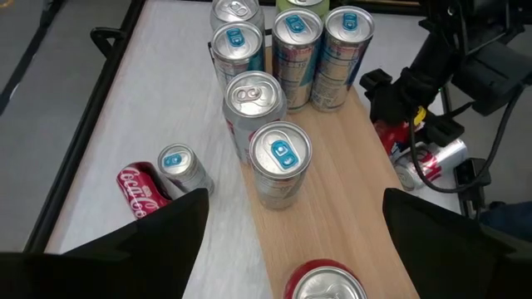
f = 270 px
<question>After rotating this photo by 360 degrees, is the slim can near [279, 146] to the left or right of the red Coca-Cola can near [139, 182]?</question>
<answer>Right.</answer>
<question>Would a hand coming straight in from the right edge of the frame pass the red Coca-Cola can near [139, 182]'s horizontal position before reaching the slim can near [279, 146]'s?</question>
<answer>No.</answer>
